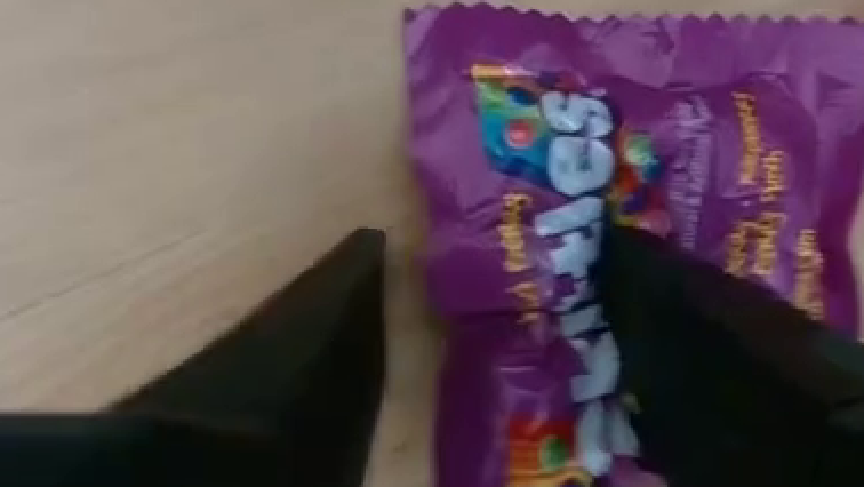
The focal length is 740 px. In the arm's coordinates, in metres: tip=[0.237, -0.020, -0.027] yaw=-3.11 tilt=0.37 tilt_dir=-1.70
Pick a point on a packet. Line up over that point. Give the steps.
Packet: at (698, 174)
Spot straight below the gripper: (497, 265)
Offset right in the image ≈ 0.021 m
Offset up in the image ≈ 0.014 m
Image right, in the arm's axes = (cos(yaw), sin(yaw)) = (cos(-3.11), sin(-3.11)) = (-1.000, -0.032)
Image up, in the arm's axes = (-sin(yaw), cos(yaw)) = (0.032, -1.000)
Move = offset right × image right + offset up × image up = 0.021 × (-1.000, -0.032) + 0.014 × (0.032, -1.000) = (-0.021, -0.015) m
New position = tip + move = (0.237, -0.020) + (-0.021, -0.015) = (0.216, -0.035) m
Length of the move = √((-0.021)² + (-0.015)²) = 0.026 m
Already lined up (within 0.02 m)? 0.026 ≥ 0.02, so no
